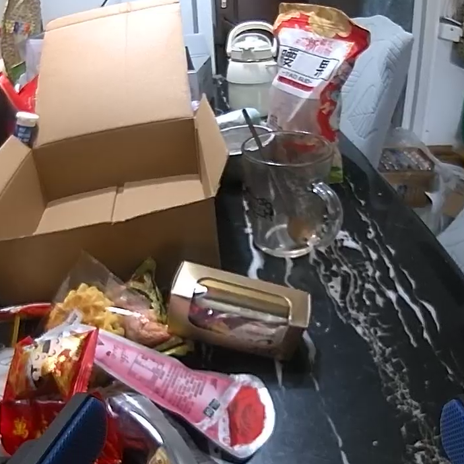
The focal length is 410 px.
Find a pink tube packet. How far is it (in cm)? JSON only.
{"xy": [229, 407], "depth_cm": 27.3}
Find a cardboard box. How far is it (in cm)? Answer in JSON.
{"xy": [119, 177], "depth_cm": 53.0}
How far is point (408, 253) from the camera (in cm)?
42.1
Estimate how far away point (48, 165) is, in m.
0.486
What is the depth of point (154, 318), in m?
0.310
